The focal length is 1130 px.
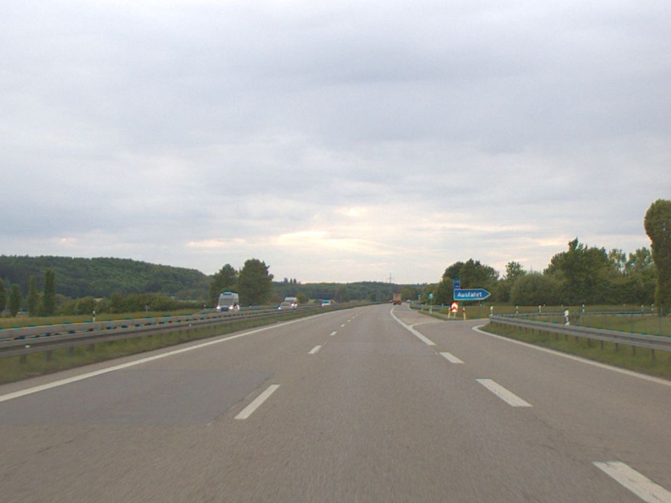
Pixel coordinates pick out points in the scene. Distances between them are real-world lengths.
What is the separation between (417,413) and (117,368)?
11.8 m

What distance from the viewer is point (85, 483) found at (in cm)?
952

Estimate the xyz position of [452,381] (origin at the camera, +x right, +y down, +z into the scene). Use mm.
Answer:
(2269, 2408, 21633)

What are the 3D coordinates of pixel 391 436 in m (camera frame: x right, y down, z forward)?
(0.65, 2.02, 12.87)

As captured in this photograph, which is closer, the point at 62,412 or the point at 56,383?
the point at 62,412

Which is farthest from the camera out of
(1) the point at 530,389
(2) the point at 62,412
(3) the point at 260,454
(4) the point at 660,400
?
(1) the point at 530,389

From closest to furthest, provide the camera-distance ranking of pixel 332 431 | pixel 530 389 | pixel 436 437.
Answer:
1. pixel 436 437
2. pixel 332 431
3. pixel 530 389

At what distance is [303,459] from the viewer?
11000mm

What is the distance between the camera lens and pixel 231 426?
13.9 metres

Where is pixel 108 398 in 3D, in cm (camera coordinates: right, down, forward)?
(-356, 221, 1788)

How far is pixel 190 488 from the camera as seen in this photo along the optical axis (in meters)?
9.19

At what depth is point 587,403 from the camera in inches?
673

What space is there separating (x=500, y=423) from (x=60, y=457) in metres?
5.70

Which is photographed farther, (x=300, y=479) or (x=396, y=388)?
(x=396, y=388)

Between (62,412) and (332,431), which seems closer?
(332,431)

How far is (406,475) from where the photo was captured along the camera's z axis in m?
10.0

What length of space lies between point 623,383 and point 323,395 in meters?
6.43

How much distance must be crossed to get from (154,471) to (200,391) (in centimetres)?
900

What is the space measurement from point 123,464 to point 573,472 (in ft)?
13.7

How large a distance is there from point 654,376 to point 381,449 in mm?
13512

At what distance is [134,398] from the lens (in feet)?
58.9

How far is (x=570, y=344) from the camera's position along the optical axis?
120 feet

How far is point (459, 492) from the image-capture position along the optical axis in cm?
897
